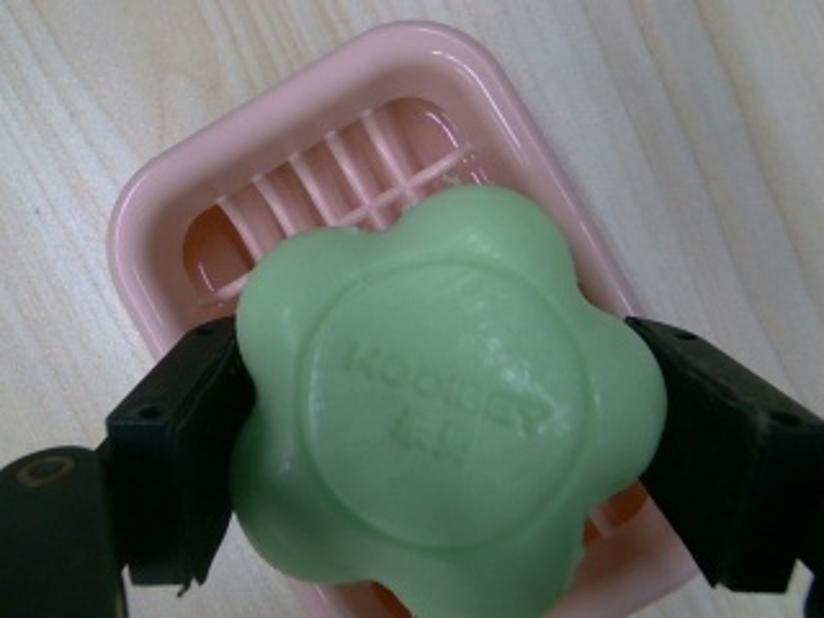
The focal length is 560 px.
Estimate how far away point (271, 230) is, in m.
0.125
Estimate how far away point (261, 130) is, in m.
0.106
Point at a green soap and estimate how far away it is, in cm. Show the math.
Location: (459, 418)
Edge pixels: (258, 402), (663, 402)
Size in the image = 663 - 258 = 405 px
True size: about 5.5 cm
Depth = focal length * true size / size in the image = 560 * 5.5 / 405 = 7.6 cm
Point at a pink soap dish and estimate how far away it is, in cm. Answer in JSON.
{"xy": [397, 122], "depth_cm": 12.2}
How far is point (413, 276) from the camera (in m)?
0.071
